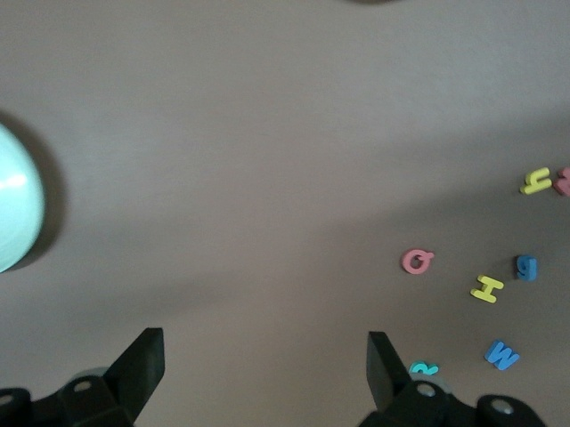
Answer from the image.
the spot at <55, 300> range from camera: 42.6 centimeters.
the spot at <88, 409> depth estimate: 10.1 centimeters.
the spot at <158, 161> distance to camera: 39.9 centimeters.
